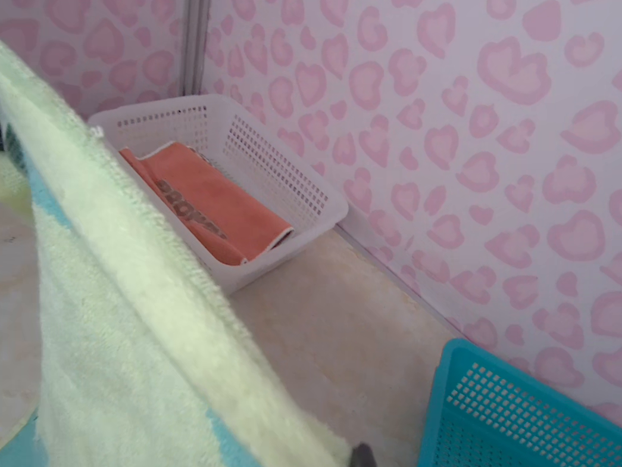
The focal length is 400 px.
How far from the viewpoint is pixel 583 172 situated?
1.637ft

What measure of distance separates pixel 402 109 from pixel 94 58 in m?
0.57

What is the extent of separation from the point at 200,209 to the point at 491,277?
0.48 metres

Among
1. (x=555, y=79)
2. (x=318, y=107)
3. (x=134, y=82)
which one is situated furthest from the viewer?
(x=134, y=82)

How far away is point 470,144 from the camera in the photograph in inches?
22.98

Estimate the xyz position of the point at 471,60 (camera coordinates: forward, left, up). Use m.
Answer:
(0.544, -0.225, 0.225)

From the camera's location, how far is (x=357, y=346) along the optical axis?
23.86 inches

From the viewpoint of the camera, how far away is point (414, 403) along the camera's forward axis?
0.56 m

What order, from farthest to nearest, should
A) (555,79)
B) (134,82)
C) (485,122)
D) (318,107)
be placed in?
(134,82), (318,107), (485,122), (555,79)

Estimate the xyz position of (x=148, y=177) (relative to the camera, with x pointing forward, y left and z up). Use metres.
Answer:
(0.612, 0.236, 0.076)

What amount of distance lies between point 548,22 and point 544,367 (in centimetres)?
48.0

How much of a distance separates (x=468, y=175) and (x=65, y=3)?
698 millimetres

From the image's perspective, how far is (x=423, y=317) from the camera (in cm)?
68.1

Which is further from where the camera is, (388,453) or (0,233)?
(0,233)

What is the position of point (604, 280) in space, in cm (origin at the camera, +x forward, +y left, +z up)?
(52.2, -40.8, -6.2)

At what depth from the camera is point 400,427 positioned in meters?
0.53

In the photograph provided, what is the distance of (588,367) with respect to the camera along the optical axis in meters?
0.57

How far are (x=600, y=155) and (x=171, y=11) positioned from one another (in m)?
0.79

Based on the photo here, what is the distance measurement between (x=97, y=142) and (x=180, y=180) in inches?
22.62

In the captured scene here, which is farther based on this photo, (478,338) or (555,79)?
(478,338)

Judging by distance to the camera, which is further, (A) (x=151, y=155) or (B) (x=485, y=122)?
(A) (x=151, y=155)

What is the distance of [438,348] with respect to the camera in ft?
2.10

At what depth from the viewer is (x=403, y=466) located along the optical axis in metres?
0.50
